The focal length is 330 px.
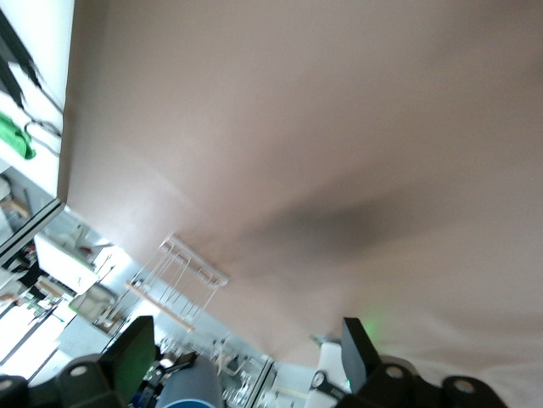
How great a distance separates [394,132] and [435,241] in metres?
0.200

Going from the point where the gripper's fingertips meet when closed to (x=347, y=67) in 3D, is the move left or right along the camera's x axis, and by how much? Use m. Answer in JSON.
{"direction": "right", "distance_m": 0.092}

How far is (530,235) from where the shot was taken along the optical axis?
0.408 metres

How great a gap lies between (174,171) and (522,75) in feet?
1.934

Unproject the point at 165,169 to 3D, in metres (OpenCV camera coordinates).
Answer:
(-0.231, -0.076, 0.701)

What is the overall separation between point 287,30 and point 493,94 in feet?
0.722

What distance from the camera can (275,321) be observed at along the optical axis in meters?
1.112

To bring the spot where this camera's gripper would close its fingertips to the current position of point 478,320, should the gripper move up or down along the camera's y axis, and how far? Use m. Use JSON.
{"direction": "down", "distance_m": 0.146}

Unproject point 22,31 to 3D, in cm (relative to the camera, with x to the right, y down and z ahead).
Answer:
(-44.5, -30.8, 57.7)

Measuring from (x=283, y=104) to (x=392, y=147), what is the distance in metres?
0.151

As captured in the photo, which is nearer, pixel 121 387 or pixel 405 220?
pixel 121 387

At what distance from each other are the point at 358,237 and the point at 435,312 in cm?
23.3

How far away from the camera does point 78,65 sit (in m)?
0.578

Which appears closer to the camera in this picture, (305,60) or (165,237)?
(305,60)

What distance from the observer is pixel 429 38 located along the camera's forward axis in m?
0.304

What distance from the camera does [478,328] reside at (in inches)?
23.81

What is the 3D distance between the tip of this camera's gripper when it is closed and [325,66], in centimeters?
30.8

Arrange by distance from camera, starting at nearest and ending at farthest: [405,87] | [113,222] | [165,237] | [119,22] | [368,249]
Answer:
[405,87] → [119,22] → [368,249] → [165,237] → [113,222]

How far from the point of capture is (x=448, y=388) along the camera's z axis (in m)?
0.097

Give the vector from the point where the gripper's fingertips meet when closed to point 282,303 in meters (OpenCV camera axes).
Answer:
(0.035, 0.228, 0.795)

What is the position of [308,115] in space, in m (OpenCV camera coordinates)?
(0.045, -0.118, 0.430)

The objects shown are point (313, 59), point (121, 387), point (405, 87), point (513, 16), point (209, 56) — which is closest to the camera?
point (121, 387)

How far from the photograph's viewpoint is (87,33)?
0.507 metres

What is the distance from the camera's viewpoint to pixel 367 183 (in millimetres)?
469

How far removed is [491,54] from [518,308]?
0.419 meters

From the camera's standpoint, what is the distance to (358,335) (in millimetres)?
129

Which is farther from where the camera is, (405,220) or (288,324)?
(288,324)
